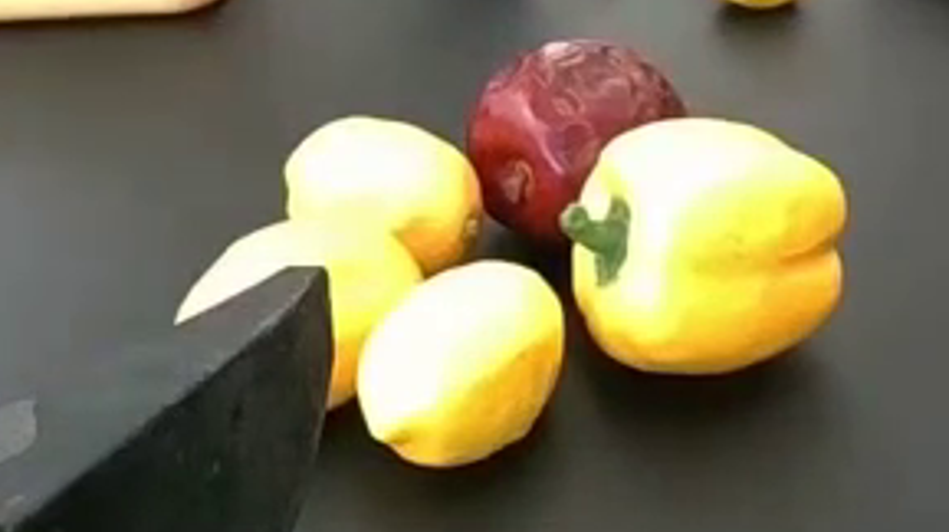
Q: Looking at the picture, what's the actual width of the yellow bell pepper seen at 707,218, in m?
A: Close to 0.078 meters.
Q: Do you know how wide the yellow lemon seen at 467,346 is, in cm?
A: 5.5 centimeters or so.
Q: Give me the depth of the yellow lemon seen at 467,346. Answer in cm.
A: Roughly 28.9 centimeters from the viewpoint.
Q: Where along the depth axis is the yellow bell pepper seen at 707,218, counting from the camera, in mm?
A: About 302 millimeters.
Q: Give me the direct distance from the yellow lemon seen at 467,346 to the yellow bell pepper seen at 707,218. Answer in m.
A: Best guess: 0.075 meters.
